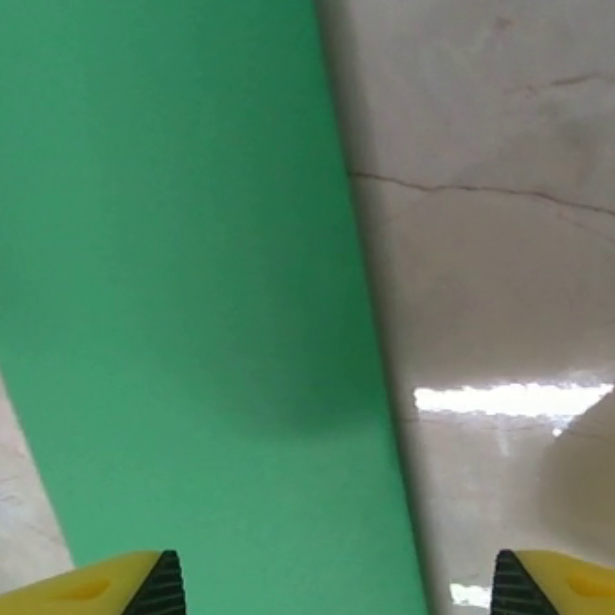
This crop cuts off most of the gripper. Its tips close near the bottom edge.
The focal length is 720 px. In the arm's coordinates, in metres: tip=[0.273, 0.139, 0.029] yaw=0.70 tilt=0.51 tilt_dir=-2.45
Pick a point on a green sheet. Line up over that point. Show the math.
Green sheet: pixel (96, 41)
Spot straight below the gripper: (404, 491)
Gap right in the picture ≈ -0.050 m
Gap up in the picture ≈ 0.063 m
Picture right, in the arm's axes = (cos(yaw), sin(yaw)) = (cos(0.70), sin(0.70)) = (0.765, 0.644)
Picture up, in the arm's axes = (-sin(yaw), cos(yaw)) = (-0.644, 0.765)
Move = gap right × picture right + gap up × picture up = -0.050 × (0.765, 0.644) + 0.063 × (-0.644, 0.765) = (-0.079, 0.016) m
New position = tip + move = (0.273, 0.139) + (-0.079, 0.016) = (0.194, 0.155) m
Length of the move = √((-0.079)² + 0.016²) = 0.081 m
Lined up already (within 0.02 m)? 0.081 ≥ 0.02, so no
